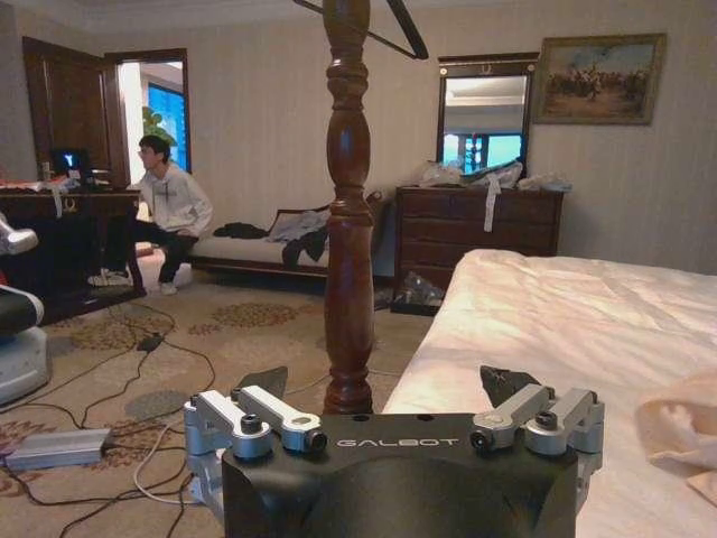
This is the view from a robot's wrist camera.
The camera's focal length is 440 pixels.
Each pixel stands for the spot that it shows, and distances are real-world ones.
The spot at column 213, row 330 and the spot at column 312, row 360 are 0.75 meters apart.
Along the optical axis, the spot at column 399, row 296 is offset behind the spot at column 213, row 330 by 0.65 meters.
Comparing the spot at column 509, row 238 with the spot at column 312, row 360, the object at greater depth is the spot at column 509, row 238.
Along the camera's viewing axis, the spot at column 139, row 289 is 3.40 meters out.
